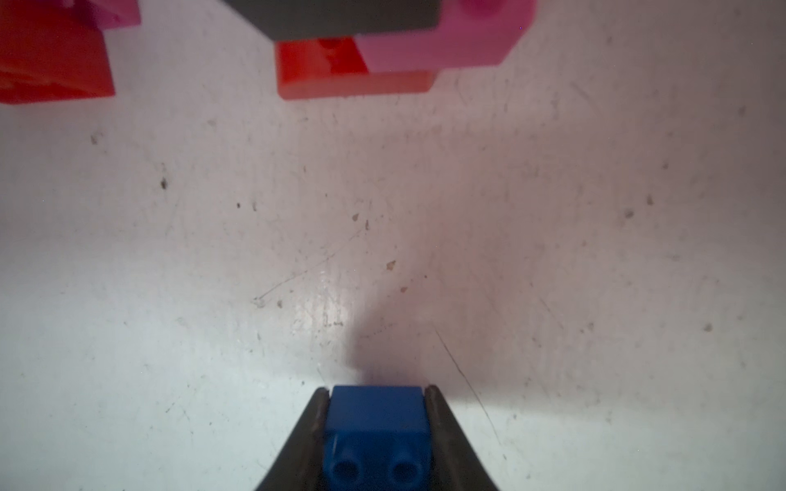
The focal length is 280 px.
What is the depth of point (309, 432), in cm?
7.3
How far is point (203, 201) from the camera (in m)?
0.10
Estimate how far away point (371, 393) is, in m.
0.09
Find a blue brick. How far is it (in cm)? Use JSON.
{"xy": [378, 435], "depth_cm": 7.4}
